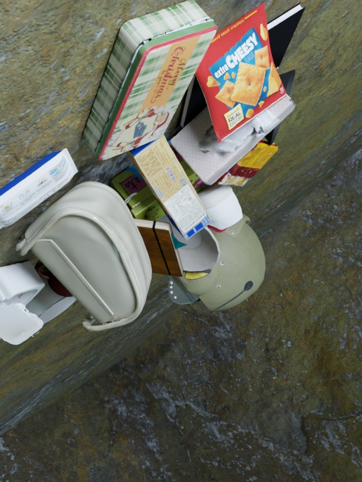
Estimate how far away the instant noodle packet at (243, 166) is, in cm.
104.0
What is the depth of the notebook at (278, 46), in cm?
93.5
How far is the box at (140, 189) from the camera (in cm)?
105.0
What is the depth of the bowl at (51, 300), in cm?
121.1
